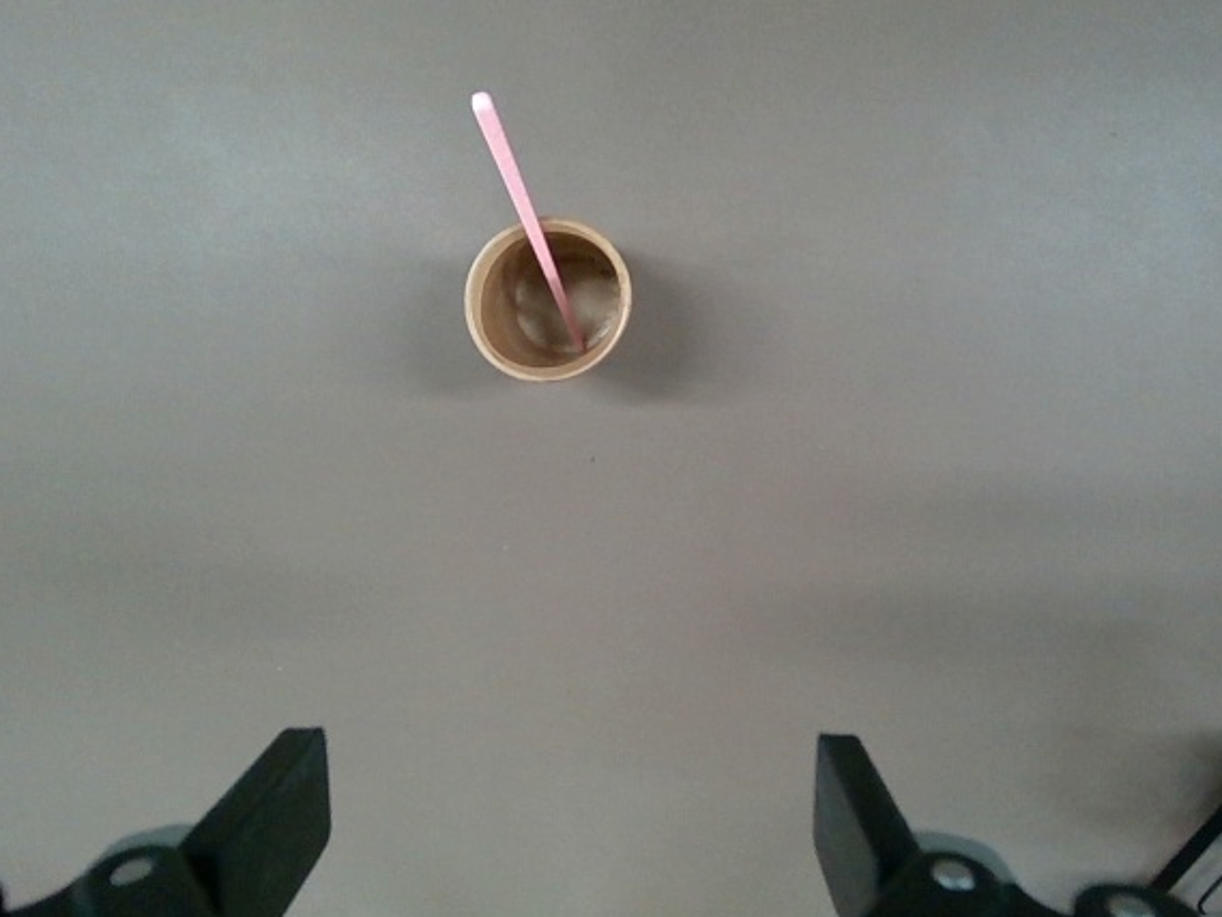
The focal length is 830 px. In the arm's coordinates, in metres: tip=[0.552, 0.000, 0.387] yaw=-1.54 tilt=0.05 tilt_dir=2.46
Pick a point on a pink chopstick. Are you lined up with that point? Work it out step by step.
Pink chopstick: at (484, 104)
Where the gripper would land: (631, 449)
Gap right in the image ≈ -0.048 m
Gap up in the image ≈ 0.167 m
Image right, in the arm's axes = (cos(yaw), sin(yaw)) = (cos(-1.54), sin(-1.54)) = (0.031, -1.000)
Image up, in the arm's axes = (-sin(yaw), cos(yaw)) = (1.000, 0.031)
Move = gap right × image right + gap up × image up = -0.048 × (0.031, -1.000) + 0.167 × (1.000, 0.031) = (0.166, 0.053) m
Goal = tip + move = (0.552, 0.000) + (0.166, 0.053) = (0.718, 0.053) m
Length of the move = √(0.166² + 0.053²) = 0.174 m
Lined up (within 0.02 m)? 0.174 ≥ 0.02, so no
